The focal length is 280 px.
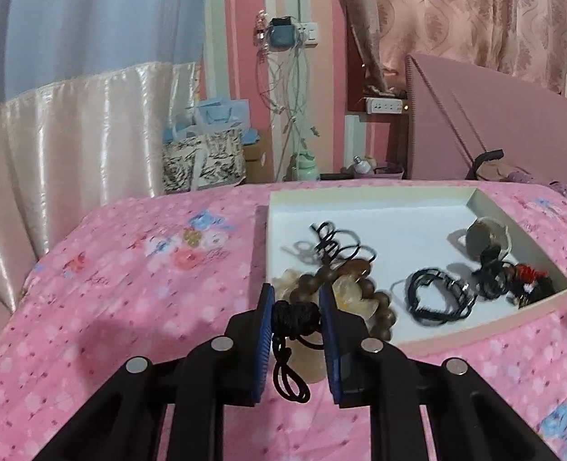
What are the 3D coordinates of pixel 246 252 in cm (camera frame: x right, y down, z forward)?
(-4.2, 2.5, 31.6)

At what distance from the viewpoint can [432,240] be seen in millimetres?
319

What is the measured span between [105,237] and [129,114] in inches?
10.24

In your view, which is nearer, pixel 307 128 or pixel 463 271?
pixel 463 271

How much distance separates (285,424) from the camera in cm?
15.7

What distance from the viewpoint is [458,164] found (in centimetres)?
96.5

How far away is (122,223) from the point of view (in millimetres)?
376

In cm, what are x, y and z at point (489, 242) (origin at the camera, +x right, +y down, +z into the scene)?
(23.3, 1.5, 25.5)

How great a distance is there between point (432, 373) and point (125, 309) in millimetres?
266

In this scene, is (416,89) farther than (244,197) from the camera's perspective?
Yes

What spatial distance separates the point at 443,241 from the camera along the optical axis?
0.314 metres

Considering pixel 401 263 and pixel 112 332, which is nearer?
pixel 112 332

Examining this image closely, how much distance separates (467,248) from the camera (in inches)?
11.40

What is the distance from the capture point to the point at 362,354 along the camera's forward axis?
0.071m

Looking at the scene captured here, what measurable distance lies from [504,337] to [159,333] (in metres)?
0.316

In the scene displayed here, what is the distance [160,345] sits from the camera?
0.210m

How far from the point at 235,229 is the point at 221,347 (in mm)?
287

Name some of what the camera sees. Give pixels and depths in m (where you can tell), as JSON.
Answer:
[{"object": "black cord", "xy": [294, 320]}, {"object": "white tray", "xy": [500, 320], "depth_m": 0.173}, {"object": "brown bead bracelet", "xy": [369, 293]}, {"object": "flowered bedspread", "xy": [138, 297], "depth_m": 0.251}, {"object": "watch", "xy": [489, 236], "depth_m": 0.256}]
